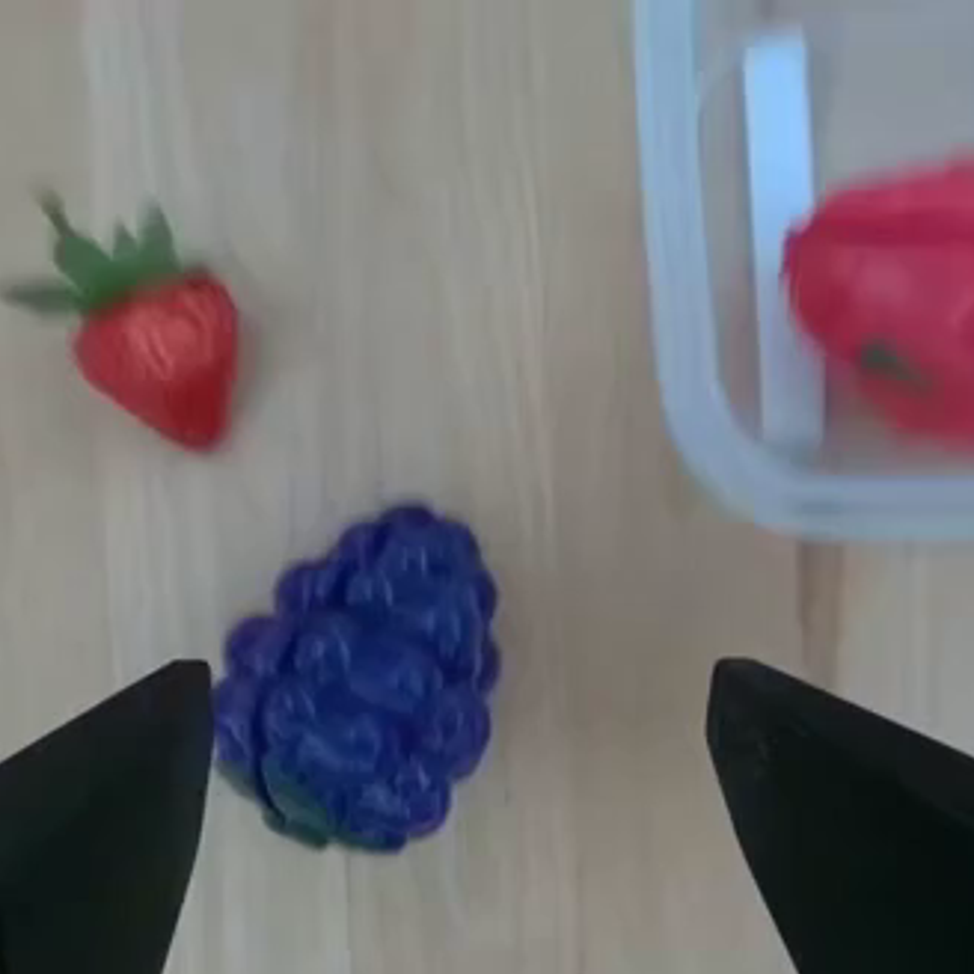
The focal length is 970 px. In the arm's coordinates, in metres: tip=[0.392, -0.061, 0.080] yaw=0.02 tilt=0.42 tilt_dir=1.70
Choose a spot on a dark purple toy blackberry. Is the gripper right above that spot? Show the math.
Dark purple toy blackberry: at (363, 669)
Where the gripper would land: (459, 679)
Gap right in the picture: about -0.015 m
Gap up in the picture: about 0.002 m
Picture right, in the arm's axes = (cos(yaw), sin(yaw)) = (cos(0.02), sin(0.02)) = (1.000, 0.020)
Picture up, in the arm's axes = (-sin(yaw), cos(yaw)) = (-0.020, 1.000)
Move = gap right * picture right + gap up * picture up = -0.015 * (1.000, 0.020) + 0.002 * (-0.020, 1.000) = (-0.015, 0.002) m
Goal = tip + move = (0.392, -0.061) + (-0.015, 0.002) = (0.377, -0.059) m
Distance to move = sqrt((-0.015)^2 + 0.002^2) = 0.015 m
Lined up (within 0.02 m)? 0.015 < 0.02, so yes
